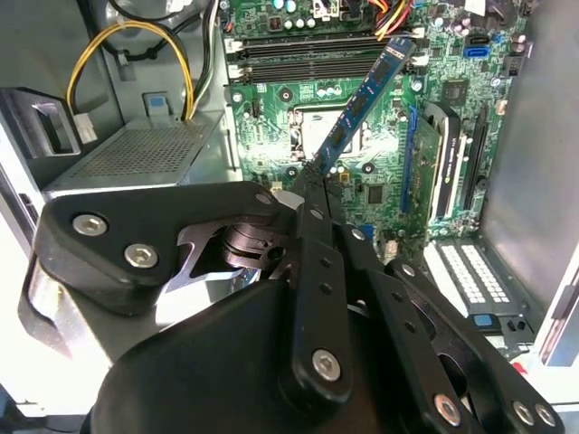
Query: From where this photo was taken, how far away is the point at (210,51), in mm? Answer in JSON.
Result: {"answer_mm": 296}
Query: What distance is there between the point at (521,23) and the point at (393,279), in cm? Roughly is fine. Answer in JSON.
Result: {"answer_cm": 29}
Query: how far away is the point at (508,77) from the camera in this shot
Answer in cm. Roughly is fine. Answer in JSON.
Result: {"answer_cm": 30}
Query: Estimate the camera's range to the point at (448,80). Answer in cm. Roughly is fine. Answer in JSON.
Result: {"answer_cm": 30}
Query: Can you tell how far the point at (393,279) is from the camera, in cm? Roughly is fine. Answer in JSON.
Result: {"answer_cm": 10}
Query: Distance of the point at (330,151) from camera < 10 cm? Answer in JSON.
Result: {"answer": false}
